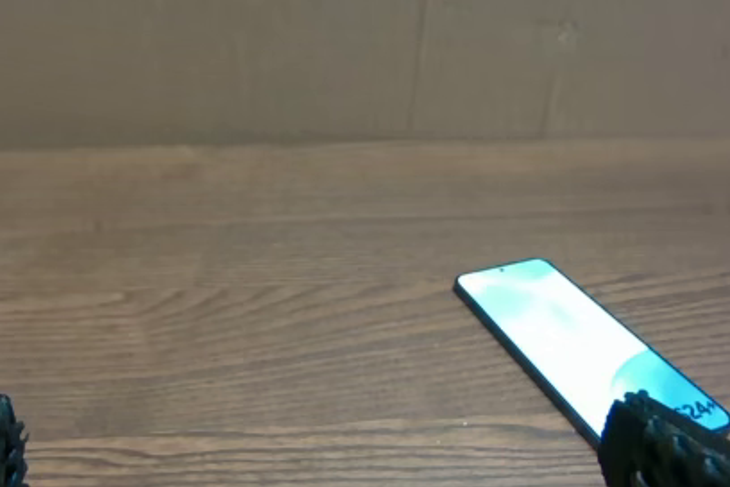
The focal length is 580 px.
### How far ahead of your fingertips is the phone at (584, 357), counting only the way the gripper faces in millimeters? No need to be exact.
196 mm

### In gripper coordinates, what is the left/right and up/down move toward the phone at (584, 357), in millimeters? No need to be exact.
163 mm right, then 144 mm down

